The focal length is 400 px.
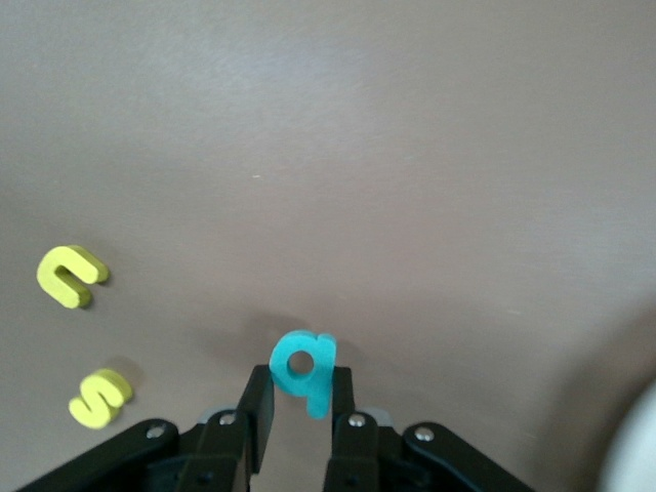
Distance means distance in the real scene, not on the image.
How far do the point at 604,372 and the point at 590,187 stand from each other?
81 mm

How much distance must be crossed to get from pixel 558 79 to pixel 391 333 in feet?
0.425

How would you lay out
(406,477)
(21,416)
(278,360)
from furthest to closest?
(21,416) → (278,360) → (406,477)

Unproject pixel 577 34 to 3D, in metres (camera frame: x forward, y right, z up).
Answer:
(0.164, 0.103, 0.089)

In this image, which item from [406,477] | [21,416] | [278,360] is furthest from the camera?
[21,416]

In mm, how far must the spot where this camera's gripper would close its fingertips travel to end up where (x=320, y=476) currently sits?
50

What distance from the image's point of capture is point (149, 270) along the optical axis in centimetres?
17.9

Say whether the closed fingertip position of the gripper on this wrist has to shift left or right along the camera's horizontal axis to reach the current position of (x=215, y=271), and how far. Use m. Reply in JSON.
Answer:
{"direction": "left", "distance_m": 0.041}

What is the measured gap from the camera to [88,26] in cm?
17.2

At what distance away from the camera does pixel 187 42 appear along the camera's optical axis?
171 millimetres

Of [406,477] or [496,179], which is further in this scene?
[496,179]

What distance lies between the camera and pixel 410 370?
0.581 ft

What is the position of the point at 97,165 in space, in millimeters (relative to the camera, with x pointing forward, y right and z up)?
(176, -104, 37)

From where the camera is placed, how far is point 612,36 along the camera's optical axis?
0.163 meters

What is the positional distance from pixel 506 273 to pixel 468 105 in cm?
7.4

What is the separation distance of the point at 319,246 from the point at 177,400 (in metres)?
0.097

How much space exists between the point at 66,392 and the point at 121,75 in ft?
0.485

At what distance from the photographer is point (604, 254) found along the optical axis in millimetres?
170

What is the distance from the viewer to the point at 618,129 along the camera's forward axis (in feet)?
0.544

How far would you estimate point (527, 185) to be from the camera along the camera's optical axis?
6.66 inches

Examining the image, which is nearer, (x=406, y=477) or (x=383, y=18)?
(x=406, y=477)

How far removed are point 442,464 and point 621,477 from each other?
4.87 inches

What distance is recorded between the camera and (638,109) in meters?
0.165

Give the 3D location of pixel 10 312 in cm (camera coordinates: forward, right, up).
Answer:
(18.3, -14.9, -3.0)

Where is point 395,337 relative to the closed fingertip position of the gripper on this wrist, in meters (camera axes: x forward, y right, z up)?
(0.012, 0.039, 0.020)

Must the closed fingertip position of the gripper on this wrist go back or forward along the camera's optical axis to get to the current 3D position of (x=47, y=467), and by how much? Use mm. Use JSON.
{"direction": "forward", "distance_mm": 24}

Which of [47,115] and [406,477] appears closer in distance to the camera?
[406,477]
